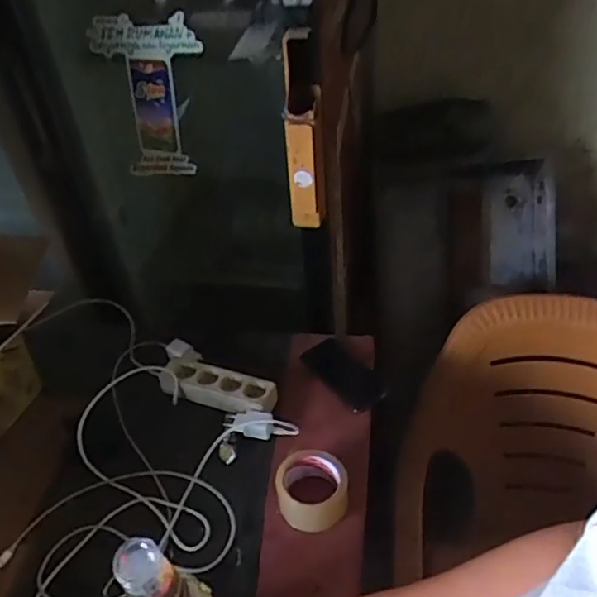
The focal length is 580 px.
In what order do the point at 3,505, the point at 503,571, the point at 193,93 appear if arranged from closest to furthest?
the point at 503,571 < the point at 3,505 < the point at 193,93

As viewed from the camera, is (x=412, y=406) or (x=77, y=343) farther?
(x=412, y=406)

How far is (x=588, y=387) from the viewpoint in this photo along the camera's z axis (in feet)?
3.59

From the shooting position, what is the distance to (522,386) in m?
1.11

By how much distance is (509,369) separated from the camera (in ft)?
3.61

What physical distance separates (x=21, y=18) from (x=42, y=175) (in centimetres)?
27.6

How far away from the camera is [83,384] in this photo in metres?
0.97

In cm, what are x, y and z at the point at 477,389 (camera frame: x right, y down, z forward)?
(34.4, 17.6, 111.2)

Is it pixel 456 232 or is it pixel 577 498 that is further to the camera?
pixel 456 232

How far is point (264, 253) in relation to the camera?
4.269 ft

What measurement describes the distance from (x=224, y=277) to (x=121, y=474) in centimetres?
53.8

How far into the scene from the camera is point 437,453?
1.13m

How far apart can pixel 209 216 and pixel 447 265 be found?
27.66 inches

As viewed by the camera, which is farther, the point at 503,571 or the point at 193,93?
the point at 193,93

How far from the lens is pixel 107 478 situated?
2.772 feet

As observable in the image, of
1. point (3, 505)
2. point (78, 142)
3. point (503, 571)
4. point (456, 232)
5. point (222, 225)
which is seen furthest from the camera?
point (456, 232)

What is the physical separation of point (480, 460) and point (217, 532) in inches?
23.19

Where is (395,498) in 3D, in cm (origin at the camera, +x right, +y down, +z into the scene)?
(18.9, 38.9, 112.7)

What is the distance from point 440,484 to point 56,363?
74.7 cm

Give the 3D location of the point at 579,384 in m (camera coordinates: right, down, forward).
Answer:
(0.532, 0.162, 1.096)

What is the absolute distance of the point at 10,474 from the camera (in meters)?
0.87

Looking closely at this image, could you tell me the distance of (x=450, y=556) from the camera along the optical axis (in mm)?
1106

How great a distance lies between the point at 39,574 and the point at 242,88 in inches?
31.98
